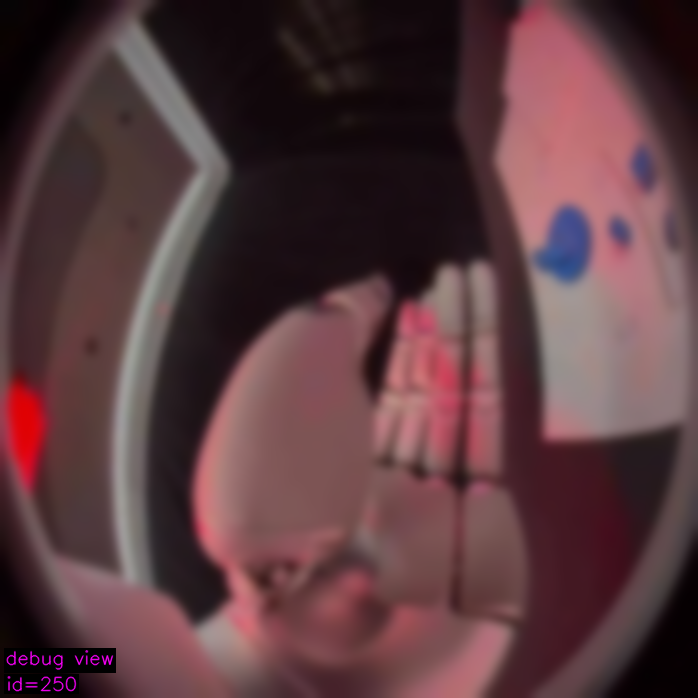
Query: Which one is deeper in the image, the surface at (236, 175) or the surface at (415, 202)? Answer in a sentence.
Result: The surface at (236, 175) is the farther one.
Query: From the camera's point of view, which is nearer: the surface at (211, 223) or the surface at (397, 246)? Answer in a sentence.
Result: The surface at (397, 246) is nearer the lens.
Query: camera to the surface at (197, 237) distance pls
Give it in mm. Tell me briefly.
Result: Maybe 1189mm.
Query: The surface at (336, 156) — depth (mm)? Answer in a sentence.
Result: Its depth is about 886mm.
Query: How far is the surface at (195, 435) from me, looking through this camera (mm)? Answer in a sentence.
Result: Its depth is about 828mm.
